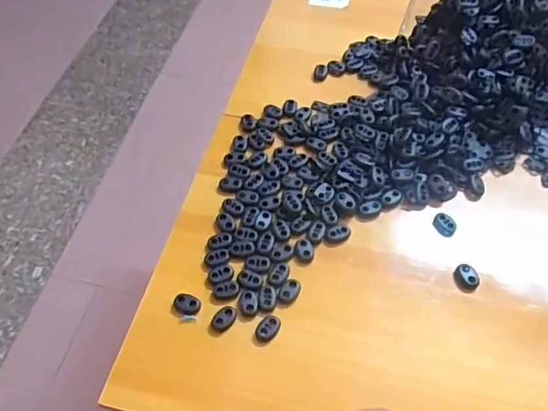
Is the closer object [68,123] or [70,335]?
[70,335]

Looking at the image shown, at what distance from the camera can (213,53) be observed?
134.5cm

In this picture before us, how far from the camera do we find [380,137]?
48.9 centimetres

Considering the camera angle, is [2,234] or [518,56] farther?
[2,234]

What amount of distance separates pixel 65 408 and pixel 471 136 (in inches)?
30.26

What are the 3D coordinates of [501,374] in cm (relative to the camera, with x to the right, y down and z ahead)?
(16.8, 12.5, 37.4)

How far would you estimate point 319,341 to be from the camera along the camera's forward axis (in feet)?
1.283

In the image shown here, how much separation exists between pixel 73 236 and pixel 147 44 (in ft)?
2.042

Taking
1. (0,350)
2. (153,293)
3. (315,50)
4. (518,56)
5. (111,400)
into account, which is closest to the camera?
(111,400)

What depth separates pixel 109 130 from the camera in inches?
47.75

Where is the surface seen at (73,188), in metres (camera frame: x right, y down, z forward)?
(-0.438, -0.038, 1.106)

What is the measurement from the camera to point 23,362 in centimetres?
88.0

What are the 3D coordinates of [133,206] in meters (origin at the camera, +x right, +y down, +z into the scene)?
(-0.290, 0.002, 1.046)

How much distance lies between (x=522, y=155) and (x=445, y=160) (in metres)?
0.082

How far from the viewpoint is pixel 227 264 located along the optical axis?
0.418 metres

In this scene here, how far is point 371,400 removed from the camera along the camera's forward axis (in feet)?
1.243

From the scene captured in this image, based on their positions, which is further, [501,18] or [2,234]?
[2,234]

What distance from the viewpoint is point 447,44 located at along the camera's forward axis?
1.740 feet

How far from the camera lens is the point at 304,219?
44.4 centimetres

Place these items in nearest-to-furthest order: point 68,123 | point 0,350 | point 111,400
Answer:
point 111,400, point 0,350, point 68,123

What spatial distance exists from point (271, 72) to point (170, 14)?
102.4 centimetres

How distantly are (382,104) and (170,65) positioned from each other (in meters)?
0.953

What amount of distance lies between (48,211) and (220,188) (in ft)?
2.442
